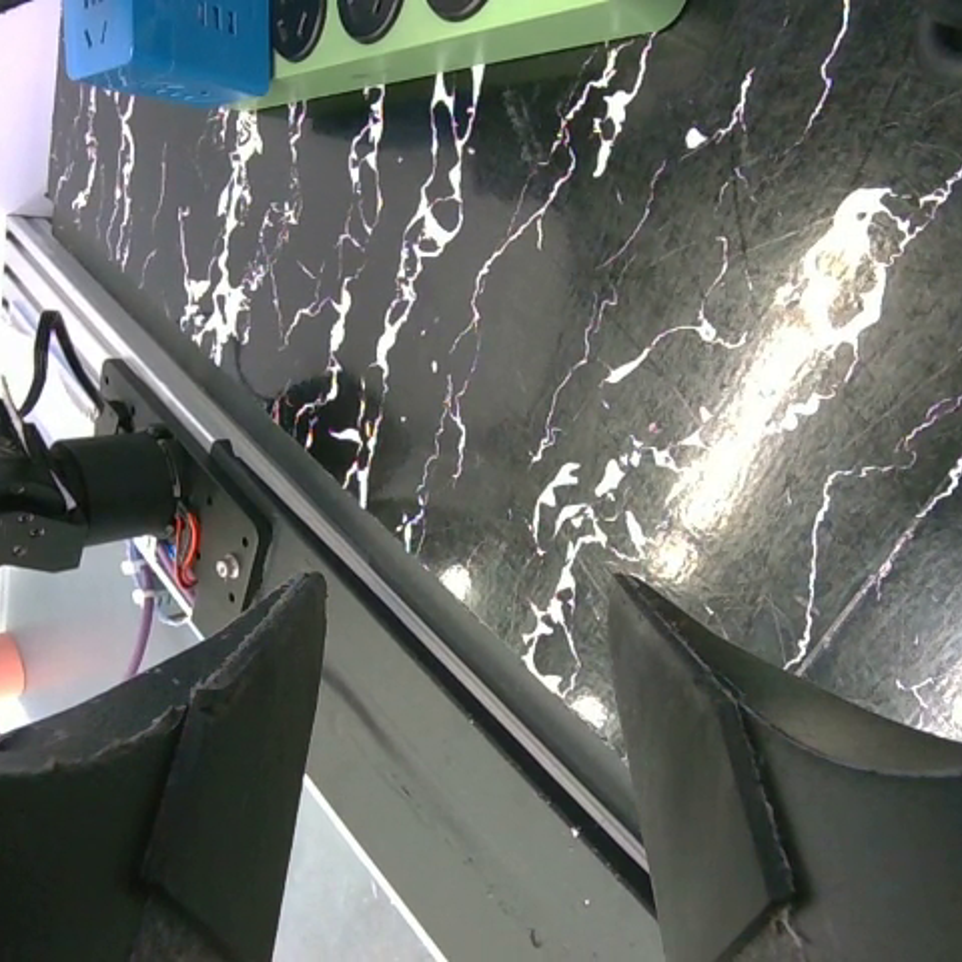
> Which side edge of the image does the green power strip @ x=413, y=39 manage to be nearer to than the blue cube @ x=191, y=51, left or right?
right
> Say someone nudges the blue cube @ x=191, y=51 straight toward the middle of the picture. Would it slide left or right?
right
